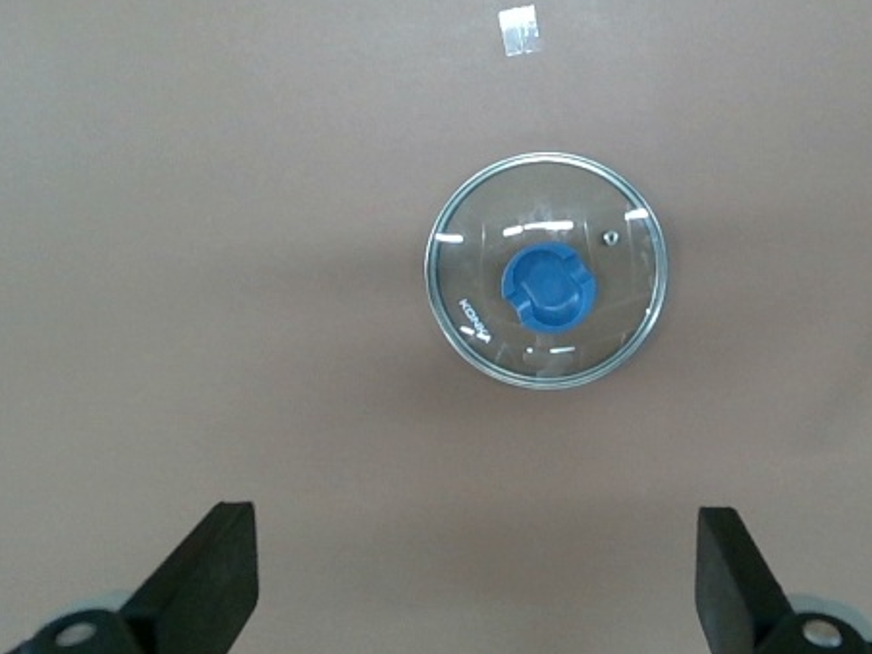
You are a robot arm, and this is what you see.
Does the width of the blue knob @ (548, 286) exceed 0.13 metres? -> no
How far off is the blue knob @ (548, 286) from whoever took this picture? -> roughly 19.2 inches
